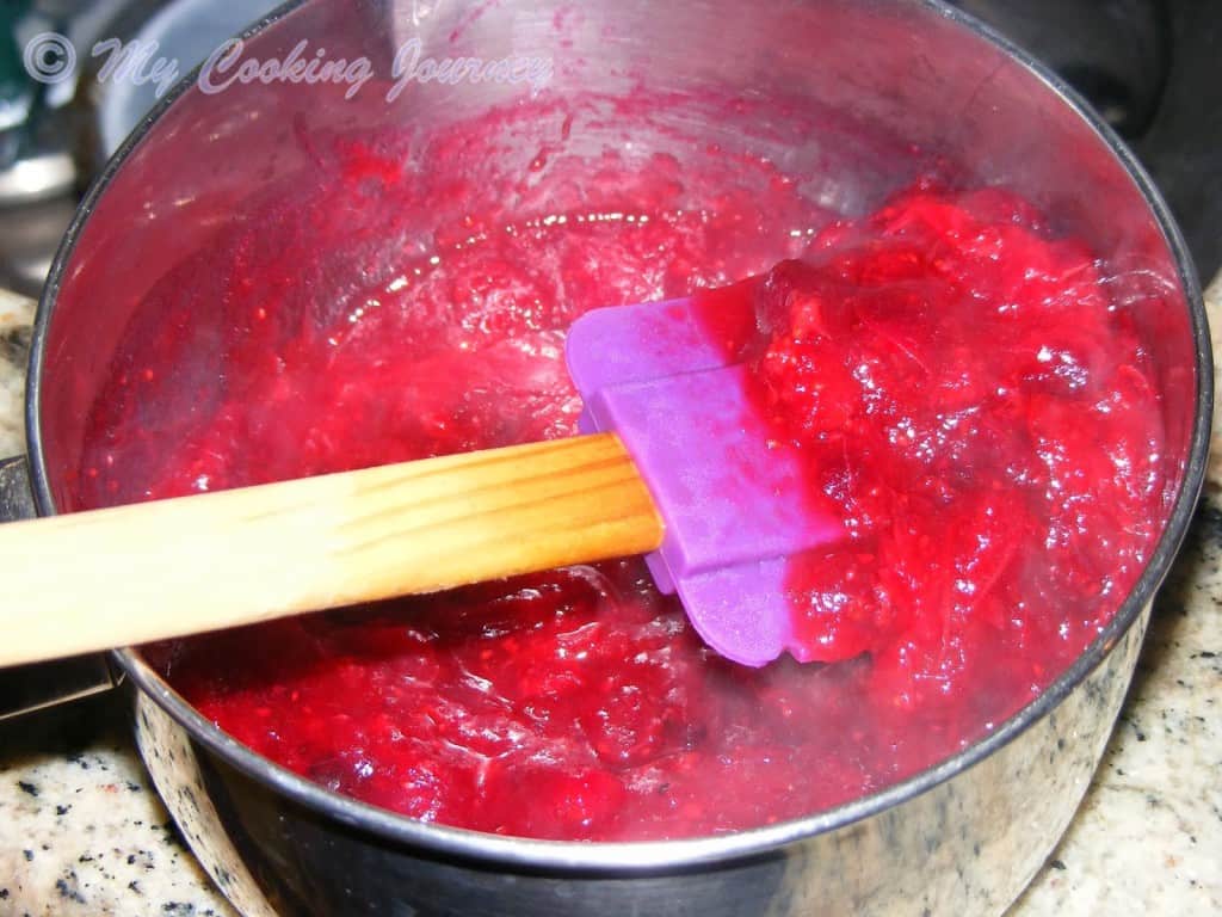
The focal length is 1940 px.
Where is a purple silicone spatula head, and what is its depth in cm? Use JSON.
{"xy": [702, 472], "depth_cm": 27.8}
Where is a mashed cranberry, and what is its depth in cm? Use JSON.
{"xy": [605, 662], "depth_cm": 31.0}
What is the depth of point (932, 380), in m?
0.287
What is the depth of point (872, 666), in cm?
28.9
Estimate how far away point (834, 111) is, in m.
0.347
